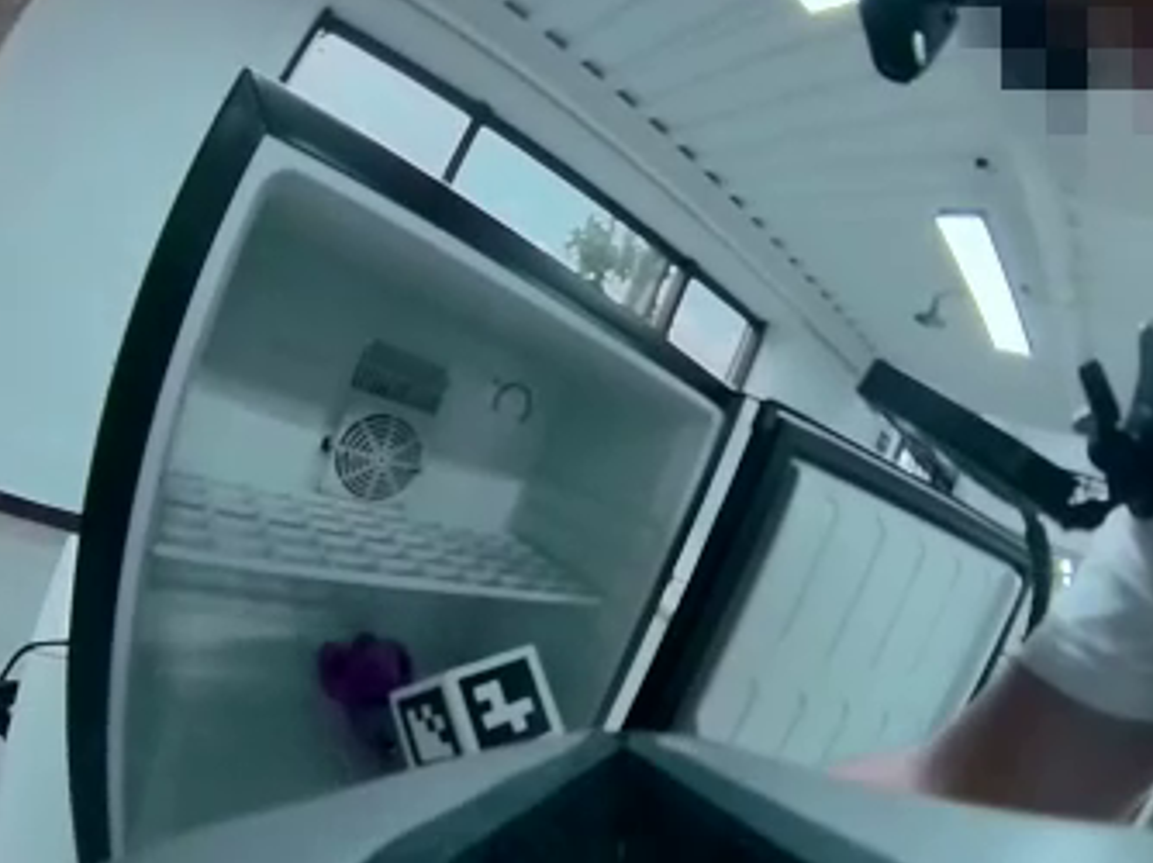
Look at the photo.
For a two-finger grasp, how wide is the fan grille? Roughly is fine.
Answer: 8 centimeters
